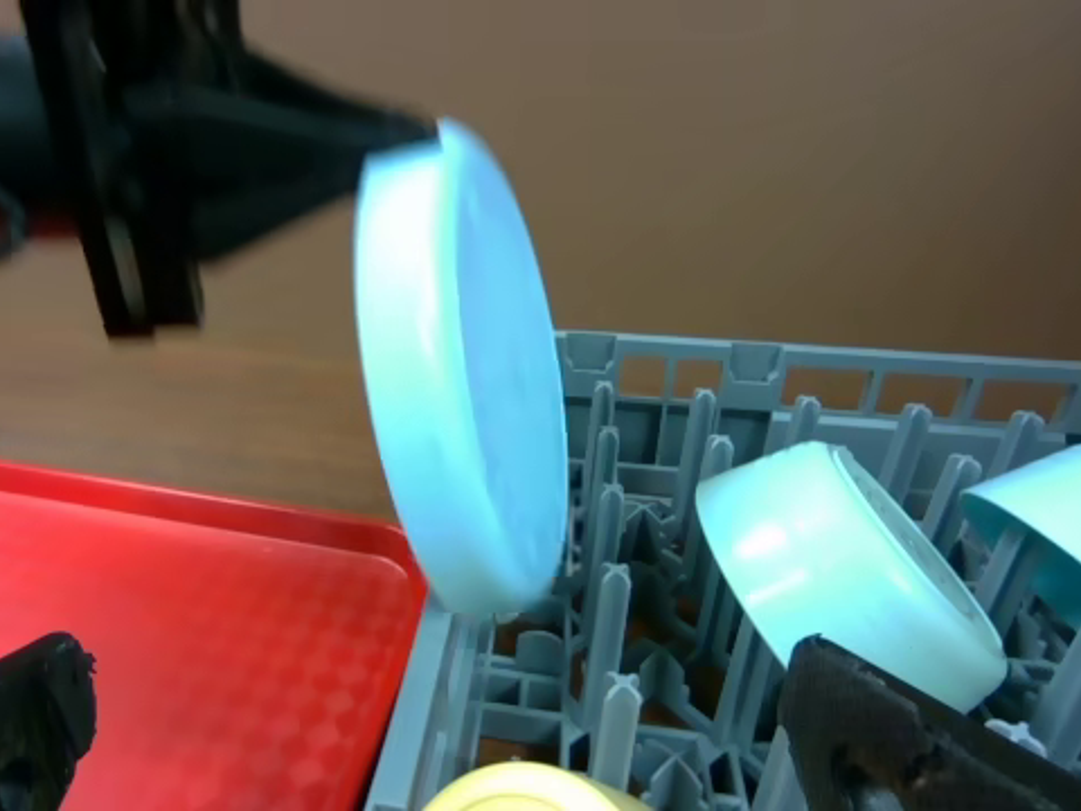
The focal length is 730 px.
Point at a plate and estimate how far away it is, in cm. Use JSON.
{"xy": [456, 363], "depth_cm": 17.8}
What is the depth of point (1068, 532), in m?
0.248
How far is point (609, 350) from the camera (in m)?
0.444
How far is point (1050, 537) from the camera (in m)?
0.251
